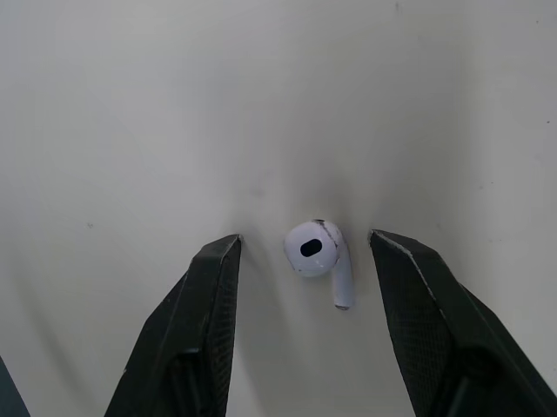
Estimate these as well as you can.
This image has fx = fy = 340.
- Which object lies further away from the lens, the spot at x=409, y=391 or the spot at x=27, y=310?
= spot at x=27, y=310
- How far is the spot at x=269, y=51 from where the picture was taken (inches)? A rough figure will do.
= 4
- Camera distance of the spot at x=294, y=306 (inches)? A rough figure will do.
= 4
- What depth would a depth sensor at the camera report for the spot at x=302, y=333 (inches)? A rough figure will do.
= 4
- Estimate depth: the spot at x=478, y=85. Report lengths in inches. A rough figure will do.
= 4
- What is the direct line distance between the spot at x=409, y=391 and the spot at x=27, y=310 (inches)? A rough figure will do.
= 5
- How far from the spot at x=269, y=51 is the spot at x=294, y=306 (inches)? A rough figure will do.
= 3
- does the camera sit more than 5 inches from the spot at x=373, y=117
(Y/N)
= N
